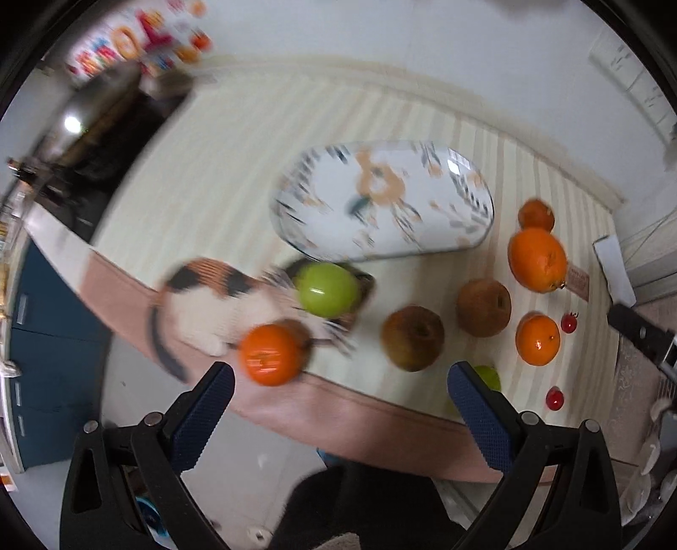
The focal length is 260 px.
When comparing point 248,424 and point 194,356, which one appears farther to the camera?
point 248,424

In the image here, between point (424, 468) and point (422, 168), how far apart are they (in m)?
0.357

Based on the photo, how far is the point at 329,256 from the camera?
10.61 inches

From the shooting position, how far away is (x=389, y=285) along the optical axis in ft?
0.883

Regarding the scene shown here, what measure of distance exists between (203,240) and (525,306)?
1.334 feet

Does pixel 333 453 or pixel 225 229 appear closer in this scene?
pixel 333 453

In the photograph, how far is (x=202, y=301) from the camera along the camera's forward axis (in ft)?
0.887

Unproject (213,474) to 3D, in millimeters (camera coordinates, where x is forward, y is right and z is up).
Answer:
(865, -590, -871)

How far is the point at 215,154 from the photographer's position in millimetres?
322

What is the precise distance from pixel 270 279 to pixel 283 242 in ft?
0.147

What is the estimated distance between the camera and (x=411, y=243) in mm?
273

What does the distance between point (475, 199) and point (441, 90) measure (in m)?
0.203

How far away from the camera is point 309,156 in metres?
0.313

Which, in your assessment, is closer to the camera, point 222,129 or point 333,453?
point 333,453

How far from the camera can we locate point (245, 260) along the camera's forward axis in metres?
0.281

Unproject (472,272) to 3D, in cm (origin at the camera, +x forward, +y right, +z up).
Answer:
(27.1, 15.2, 1.7)

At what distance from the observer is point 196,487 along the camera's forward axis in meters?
0.838

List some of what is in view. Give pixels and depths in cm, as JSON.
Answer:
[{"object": "apple", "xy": [328, 290], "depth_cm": 22.5}, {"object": "cat mat", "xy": [211, 304], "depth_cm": 26.9}, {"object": "mandarin", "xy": [271, 353], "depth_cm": 22.0}]
